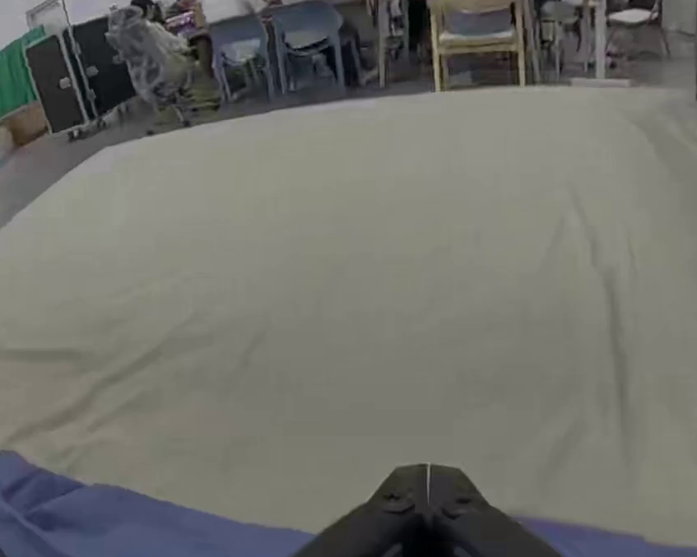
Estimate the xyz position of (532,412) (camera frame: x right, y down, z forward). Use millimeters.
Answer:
(156, 117, 372)

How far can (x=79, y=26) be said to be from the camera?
437.1 centimetres

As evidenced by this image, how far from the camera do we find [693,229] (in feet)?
1.680

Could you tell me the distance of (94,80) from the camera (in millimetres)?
4730

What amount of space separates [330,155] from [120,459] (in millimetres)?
730

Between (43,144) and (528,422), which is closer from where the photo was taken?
(528,422)

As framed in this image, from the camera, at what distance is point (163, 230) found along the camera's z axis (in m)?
0.853

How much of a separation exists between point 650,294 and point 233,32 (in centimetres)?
348.1

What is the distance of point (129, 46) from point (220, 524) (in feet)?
13.424

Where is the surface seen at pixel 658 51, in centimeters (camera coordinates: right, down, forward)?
(286.0, -220.7, 343.6)

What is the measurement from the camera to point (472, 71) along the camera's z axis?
3.134m

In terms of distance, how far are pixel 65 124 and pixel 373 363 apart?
19.077 feet

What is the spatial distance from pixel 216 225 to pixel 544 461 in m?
0.664

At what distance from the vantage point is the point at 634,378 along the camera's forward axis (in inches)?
14.46

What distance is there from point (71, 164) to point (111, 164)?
331.3 cm

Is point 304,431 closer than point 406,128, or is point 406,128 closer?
point 304,431

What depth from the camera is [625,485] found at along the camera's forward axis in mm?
292

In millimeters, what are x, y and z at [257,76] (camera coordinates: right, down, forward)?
(-824, -1729, 3798)

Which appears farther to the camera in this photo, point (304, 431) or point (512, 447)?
point (304, 431)

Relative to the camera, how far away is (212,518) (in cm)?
35.4

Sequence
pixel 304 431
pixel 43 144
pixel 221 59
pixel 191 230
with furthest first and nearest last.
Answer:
pixel 43 144 > pixel 221 59 > pixel 191 230 > pixel 304 431

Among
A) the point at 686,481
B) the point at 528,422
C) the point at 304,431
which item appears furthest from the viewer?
the point at 304,431

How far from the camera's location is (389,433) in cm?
39.4
